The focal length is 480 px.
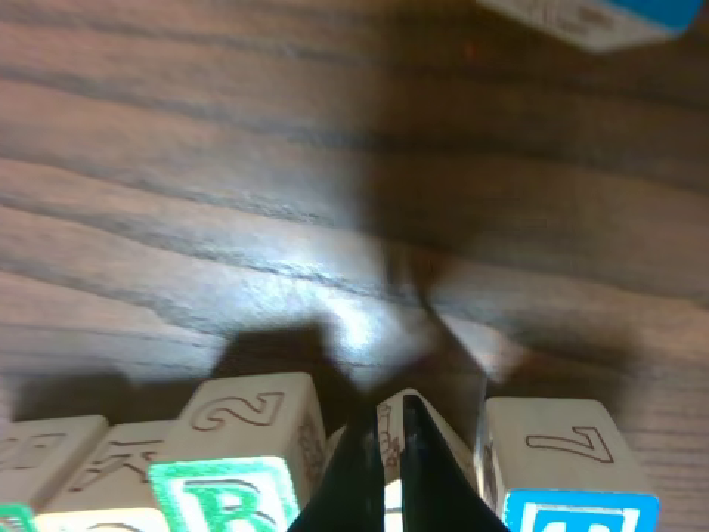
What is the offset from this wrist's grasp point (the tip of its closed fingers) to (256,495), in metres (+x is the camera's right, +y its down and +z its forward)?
(-0.025, 0.014, 0.006)

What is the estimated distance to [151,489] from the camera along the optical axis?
0.361ft

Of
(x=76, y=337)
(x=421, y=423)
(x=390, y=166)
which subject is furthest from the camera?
(x=76, y=337)

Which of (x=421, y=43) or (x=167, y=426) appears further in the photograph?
(x=167, y=426)

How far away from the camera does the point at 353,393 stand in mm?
125

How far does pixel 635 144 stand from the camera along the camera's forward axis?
9.7 cm

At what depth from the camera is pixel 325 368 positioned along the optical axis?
12.4 cm

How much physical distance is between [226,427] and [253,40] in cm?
8.3

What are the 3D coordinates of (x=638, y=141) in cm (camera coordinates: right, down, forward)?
(6.0, -2.6, 9.7)

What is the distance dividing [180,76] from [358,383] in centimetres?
8.3

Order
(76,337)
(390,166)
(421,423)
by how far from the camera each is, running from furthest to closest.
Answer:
(76,337) > (390,166) > (421,423)

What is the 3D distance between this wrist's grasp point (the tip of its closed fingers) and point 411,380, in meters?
0.030

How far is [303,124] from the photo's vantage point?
103 millimetres

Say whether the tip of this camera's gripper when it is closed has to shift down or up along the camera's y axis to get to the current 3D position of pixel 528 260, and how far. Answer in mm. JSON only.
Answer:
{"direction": "up", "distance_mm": 36}

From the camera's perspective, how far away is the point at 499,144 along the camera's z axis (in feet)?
0.329

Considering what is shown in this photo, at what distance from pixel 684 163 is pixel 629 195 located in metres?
0.012

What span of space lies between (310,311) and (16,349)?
0.081m

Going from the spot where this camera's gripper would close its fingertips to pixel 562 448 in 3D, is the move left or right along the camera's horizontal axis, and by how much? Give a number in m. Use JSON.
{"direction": "right", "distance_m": 0.041}

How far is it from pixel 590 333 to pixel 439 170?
5.4 cm

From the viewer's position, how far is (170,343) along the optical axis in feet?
0.413

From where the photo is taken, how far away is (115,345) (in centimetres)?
12.8

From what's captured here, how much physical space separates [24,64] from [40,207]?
32mm

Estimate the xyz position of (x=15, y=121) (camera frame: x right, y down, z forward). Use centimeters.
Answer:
(-7.6, -3.2, 11.0)

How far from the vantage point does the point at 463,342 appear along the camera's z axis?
11.7cm

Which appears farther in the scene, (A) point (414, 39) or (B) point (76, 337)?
(B) point (76, 337)

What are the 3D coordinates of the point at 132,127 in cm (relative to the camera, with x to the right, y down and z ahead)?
(-4.9, -3.1, 10.8)

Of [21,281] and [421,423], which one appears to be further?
[21,281]
